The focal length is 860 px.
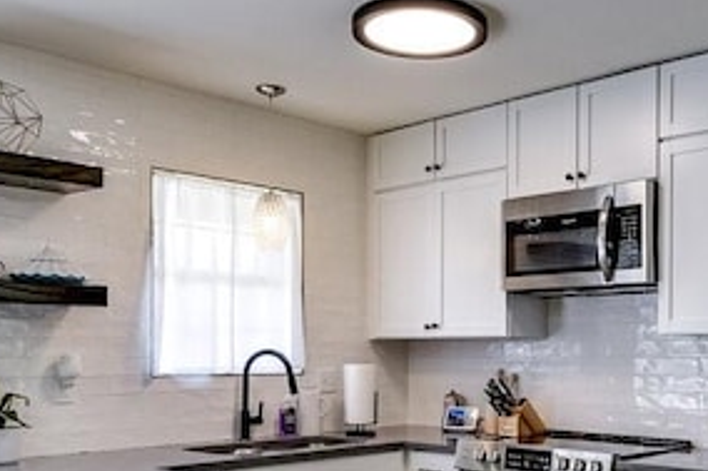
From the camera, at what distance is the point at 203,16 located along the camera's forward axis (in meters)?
3.08

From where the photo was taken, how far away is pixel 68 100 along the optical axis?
3.60 meters

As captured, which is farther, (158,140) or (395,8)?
(158,140)

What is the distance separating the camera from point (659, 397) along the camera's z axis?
3438 mm

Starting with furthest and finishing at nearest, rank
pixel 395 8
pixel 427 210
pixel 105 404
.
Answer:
pixel 427 210
pixel 105 404
pixel 395 8

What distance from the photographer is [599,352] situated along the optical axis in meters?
3.71

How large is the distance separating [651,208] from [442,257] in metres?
1.15

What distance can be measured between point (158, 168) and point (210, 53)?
61cm

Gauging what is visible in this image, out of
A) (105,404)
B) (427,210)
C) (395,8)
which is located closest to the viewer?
(395,8)

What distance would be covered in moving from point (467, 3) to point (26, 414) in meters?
2.16

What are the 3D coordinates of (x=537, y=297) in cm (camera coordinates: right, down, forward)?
(85, 29, 391)

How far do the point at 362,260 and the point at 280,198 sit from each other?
651 mm

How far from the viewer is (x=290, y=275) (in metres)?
4.22

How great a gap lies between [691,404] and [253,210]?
83.2 inches

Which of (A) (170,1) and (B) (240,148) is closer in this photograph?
(A) (170,1)

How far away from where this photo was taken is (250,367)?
3993 millimetres

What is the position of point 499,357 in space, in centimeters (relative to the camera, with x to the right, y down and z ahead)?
(72, 60, 414)

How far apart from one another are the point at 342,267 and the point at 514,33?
5.64ft

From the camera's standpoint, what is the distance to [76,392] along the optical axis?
3.48 metres

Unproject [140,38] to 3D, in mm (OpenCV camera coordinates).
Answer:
(-733, -680, 3331)

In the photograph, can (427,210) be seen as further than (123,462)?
Yes

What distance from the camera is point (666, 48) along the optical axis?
10.4 feet

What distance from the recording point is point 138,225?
148 inches
